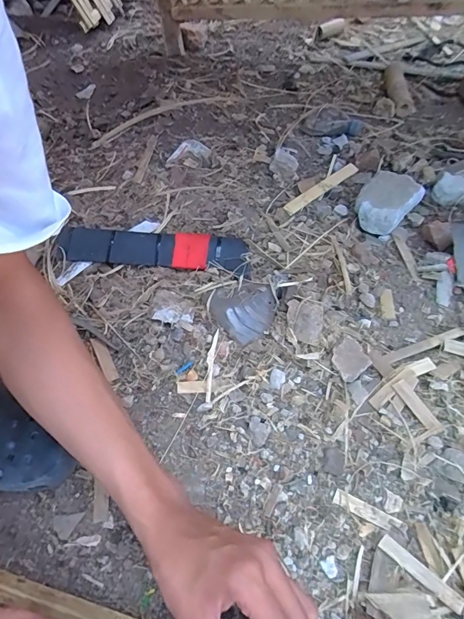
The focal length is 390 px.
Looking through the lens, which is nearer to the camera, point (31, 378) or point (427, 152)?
point (31, 378)

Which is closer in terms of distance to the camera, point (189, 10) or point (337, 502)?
point (337, 502)

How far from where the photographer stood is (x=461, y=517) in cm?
36.1

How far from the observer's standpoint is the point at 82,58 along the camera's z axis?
42.01 inches

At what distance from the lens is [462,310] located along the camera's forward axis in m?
0.53

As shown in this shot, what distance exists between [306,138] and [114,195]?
0.41 metres

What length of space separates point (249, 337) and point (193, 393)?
0.10 metres

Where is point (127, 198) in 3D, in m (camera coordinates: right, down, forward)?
(-0.192, -0.205, 0.711)

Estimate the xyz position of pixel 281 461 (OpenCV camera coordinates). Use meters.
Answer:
(0.052, 0.161, 0.409)

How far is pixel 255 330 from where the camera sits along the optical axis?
0.50 meters

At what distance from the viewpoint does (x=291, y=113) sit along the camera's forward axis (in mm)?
860

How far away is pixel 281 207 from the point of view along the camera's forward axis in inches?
26.30

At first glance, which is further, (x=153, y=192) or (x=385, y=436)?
(x=153, y=192)

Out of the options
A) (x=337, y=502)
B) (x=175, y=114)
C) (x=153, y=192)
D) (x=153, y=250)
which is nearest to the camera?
(x=337, y=502)

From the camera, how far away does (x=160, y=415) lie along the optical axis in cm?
45.0

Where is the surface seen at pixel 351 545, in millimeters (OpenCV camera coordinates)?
(112, 223, 364)

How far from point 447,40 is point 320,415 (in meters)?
1.15

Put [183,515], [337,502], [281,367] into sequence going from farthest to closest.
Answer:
1. [281,367]
2. [337,502]
3. [183,515]

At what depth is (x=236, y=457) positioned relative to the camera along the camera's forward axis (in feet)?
1.37

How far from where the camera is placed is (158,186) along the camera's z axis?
724 millimetres

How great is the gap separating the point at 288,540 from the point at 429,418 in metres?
0.19

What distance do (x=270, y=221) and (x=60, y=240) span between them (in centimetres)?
33.8

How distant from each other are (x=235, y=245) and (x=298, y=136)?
1.242ft
